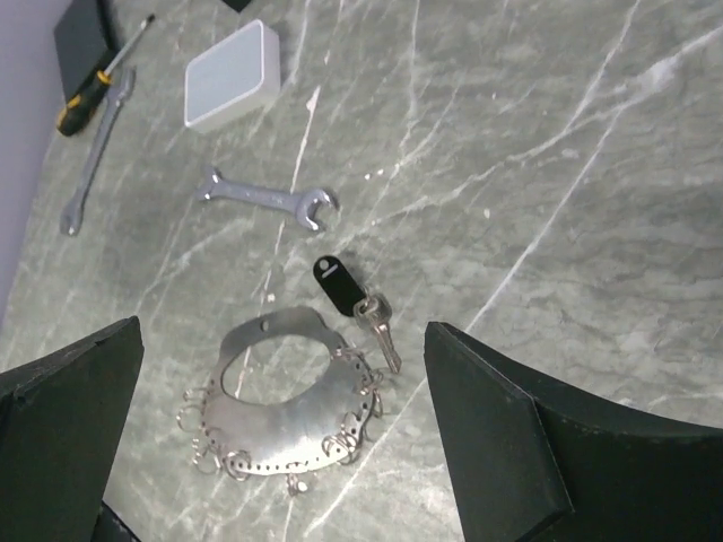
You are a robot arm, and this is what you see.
In image coordinates, the gripper lies on the following side of the key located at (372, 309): left.
Since the key won't move, the white box located at (232, 76) must go to the right in the image to meet it.
